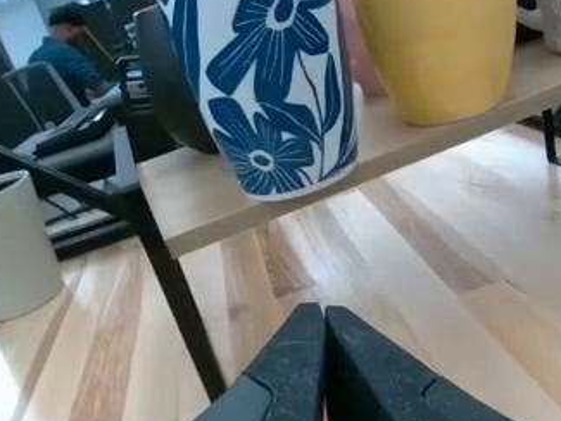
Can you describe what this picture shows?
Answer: A dark gripper points toward a wooden shelf with black metal legs holding several containers, including a blue-and-white floral one and a yellow one, above a light wood floor, with a person seated in the background.
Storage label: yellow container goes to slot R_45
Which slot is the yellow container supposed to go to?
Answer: Slot R_45
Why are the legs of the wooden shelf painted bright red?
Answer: The shelf's legs are actually black, not red.
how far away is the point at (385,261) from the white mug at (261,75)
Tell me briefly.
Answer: distance from the white mug at (261,75) to the point at (385,261) is roughly 28.3 centimetres
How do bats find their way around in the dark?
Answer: Many bats use echolocation, making high-pitched sounds and listening for the echoes.
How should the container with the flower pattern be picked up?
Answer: Gently, with a steady grip around its sides.
